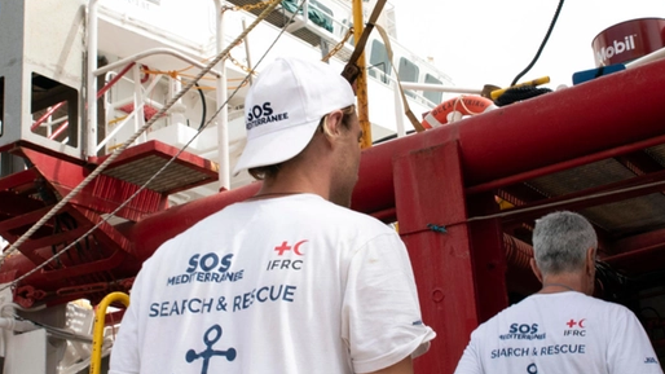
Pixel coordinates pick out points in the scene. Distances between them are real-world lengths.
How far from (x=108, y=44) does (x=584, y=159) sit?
9336mm

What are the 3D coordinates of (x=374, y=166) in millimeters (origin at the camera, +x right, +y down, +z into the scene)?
(205, -103, 5170)

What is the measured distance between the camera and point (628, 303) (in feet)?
23.5

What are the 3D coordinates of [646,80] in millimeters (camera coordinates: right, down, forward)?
(1333, -452, 4488)

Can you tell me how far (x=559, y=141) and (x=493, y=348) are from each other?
65.2 inches

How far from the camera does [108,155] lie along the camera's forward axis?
21.7 feet

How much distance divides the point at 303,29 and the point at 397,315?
16309 mm

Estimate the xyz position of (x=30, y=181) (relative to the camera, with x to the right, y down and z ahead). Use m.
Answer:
(-1.71, -0.03, 5.93)

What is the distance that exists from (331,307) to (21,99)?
179 inches

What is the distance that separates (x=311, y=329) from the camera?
5.96 ft

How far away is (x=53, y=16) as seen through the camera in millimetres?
6228

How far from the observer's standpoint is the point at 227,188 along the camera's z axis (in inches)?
257

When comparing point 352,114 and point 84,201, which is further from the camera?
point 84,201

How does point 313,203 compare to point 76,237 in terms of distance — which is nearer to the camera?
point 313,203

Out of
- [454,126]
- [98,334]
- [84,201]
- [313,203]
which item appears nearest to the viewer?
[313,203]

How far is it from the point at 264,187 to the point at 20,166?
14.7 ft

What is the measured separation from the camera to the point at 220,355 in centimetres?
186

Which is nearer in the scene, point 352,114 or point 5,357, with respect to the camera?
point 352,114

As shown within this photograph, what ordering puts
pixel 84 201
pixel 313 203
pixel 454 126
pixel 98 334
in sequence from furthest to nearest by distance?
pixel 84 201 > pixel 454 126 > pixel 98 334 > pixel 313 203

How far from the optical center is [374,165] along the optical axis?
5170 millimetres

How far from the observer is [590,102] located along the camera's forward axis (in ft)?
15.1

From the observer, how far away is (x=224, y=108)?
20.7 ft

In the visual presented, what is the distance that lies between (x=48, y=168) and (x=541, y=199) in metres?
2.74
